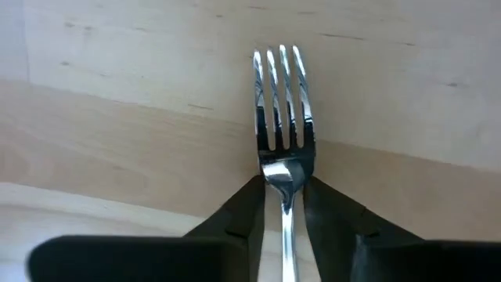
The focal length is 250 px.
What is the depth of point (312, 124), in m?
0.10
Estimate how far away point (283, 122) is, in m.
0.10
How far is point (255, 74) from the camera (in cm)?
9.3
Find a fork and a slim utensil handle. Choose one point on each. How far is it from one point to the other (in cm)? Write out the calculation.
Fork: pixel (286, 163), depth ≈ 10.0 cm
Slim utensil handle: pixel (290, 265), depth ≈ 11.9 cm
Offset in the image plane ≈ 5.0 cm
Depth offset = 11.9 - 10.0 = 1.9 cm
Distance = √(offset in the image plane² + depth offset²) = √(5.0² + 1.9²) = 5.3 cm
